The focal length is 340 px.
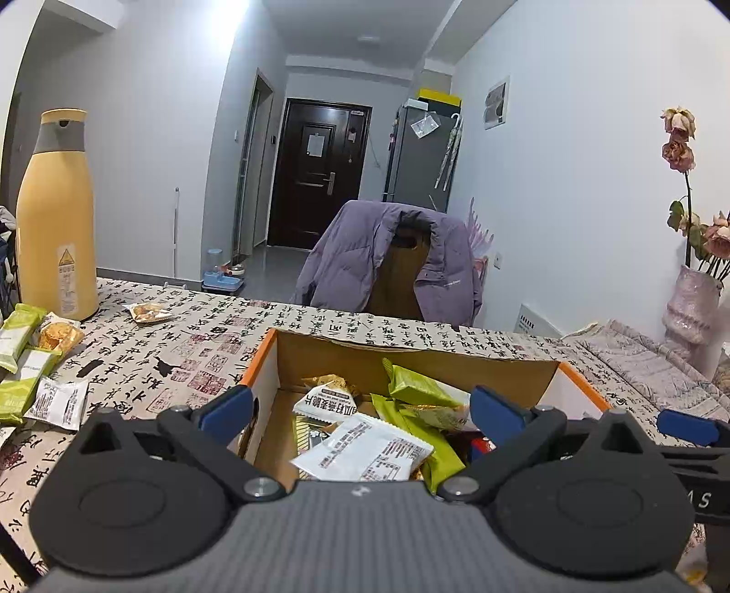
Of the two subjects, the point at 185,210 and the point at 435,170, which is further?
the point at 435,170

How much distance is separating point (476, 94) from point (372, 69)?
209.2cm

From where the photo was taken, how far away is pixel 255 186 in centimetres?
361.9

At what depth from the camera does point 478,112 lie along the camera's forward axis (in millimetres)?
2232

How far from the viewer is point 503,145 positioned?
1.799 metres

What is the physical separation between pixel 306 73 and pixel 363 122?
1.053 meters

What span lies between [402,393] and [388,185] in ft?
9.266

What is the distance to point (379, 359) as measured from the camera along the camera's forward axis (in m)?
0.335

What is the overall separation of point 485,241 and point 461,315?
107.9 cm

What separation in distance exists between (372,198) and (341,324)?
4198 mm

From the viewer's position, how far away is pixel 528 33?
1.366 meters

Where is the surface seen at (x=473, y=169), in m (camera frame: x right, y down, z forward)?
(0.824, -1.000, 2.310)

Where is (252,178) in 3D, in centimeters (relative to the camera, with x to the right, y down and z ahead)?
(-125.1, -142.0, 353.2)

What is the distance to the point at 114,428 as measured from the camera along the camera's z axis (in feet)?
0.228

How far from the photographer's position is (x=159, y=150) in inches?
83.65

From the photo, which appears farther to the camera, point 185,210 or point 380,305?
point 185,210

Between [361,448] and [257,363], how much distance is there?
0.109 m

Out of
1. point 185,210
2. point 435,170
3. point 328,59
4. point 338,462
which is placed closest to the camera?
point 338,462

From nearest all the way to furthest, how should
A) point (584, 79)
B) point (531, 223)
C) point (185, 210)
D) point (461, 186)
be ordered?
point (584, 79) < point (531, 223) < point (185, 210) < point (461, 186)

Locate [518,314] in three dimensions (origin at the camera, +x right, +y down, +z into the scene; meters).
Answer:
(0.748, 0.048, 1.530)

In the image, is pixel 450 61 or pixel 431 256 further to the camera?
pixel 450 61

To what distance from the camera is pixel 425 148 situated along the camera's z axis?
8.880ft

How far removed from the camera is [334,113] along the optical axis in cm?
403.6
